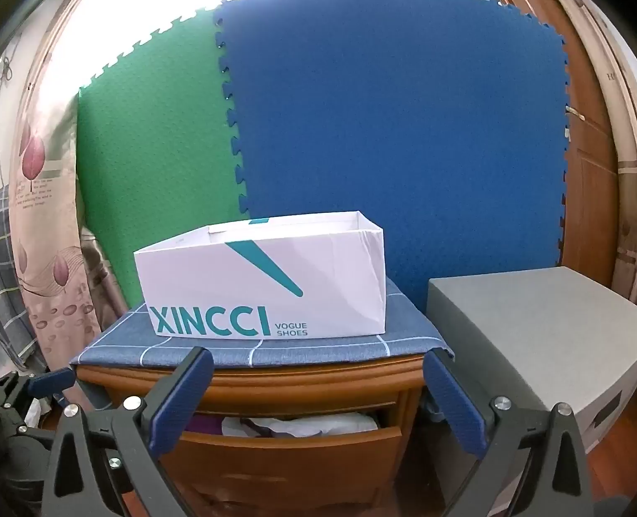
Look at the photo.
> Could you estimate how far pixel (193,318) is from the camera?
The distance from the camera to pixel (193,318) is 27.4 cm.
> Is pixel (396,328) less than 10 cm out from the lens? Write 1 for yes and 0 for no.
0
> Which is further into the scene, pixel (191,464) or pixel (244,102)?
Between pixel (191,464) and pixel (244,102), the object deeper in the scene is pixel (244,102).
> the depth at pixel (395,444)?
The camera is separated from pixel (395,444) by 22.8 cm.
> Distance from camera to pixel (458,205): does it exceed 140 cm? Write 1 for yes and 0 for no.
0
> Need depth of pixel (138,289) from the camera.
The distance between the lens and pixel (138,289) is 67.3 cm.
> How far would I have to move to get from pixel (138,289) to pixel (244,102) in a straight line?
The actual distance between pixel (138,289) and pixel (244,102) is close to 64.2 cm.
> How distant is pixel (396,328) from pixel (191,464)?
The direct distance between pixel (191,464) and pixel (396,328) works out to 34.6 cm.
